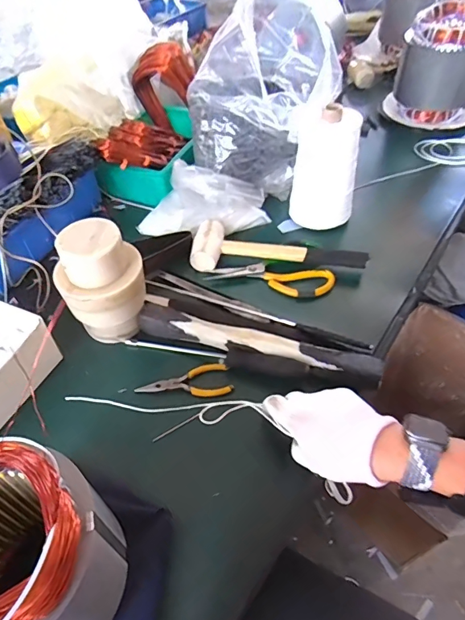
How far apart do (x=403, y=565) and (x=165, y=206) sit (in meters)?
1.03

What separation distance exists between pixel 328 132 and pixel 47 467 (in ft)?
2.01

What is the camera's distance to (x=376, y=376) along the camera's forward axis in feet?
1.73

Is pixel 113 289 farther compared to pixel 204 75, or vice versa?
pixel 204 75

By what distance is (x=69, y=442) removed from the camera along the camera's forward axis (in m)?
0.49

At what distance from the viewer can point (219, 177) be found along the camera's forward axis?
0.73 meters

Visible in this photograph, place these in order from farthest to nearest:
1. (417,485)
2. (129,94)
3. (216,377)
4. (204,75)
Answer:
(129,94) → (204,75) → (216,377) → (417,485)

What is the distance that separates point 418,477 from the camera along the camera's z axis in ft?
1.23

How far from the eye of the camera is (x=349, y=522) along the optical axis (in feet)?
3.66

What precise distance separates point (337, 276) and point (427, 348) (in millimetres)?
542

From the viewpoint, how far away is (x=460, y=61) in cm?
90.8

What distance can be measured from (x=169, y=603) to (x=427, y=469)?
0.28 meters

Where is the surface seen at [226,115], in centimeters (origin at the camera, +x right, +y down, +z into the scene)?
(-1.3, -30.4, 74.0)

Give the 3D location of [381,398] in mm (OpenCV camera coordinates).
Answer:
(405, 249, 1221)

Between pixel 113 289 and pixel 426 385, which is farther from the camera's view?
pixel 426 385

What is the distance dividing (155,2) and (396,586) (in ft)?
6.21

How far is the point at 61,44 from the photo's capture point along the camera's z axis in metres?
0.98

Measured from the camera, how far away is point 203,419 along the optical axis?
0.52m

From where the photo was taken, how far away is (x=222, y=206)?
74.9cm

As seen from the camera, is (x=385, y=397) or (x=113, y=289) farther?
(x=385, y=397)

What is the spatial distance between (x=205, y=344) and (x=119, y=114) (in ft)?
1.99

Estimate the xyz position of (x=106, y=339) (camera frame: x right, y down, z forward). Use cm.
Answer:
(-18.0, 4.3, 60.4)

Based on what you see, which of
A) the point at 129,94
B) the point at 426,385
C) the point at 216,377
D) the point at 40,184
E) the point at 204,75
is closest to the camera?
the point at 216,377
